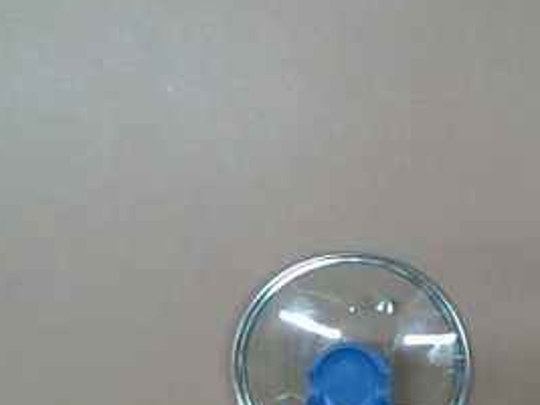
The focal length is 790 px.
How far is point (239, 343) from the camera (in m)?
0.572
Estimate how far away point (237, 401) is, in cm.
58.0
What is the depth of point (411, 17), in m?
0.543
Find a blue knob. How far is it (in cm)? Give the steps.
Position in the image: (348, 379)
Endpoints: (308, 387), (389, 387)
Size in the image = 389 − 308 = 81 px
Real size ≈ 5.4 cm
Distance from the camera = focal length × real size / size in the image = 790 × 5.4 / 81 = 52.7 cm
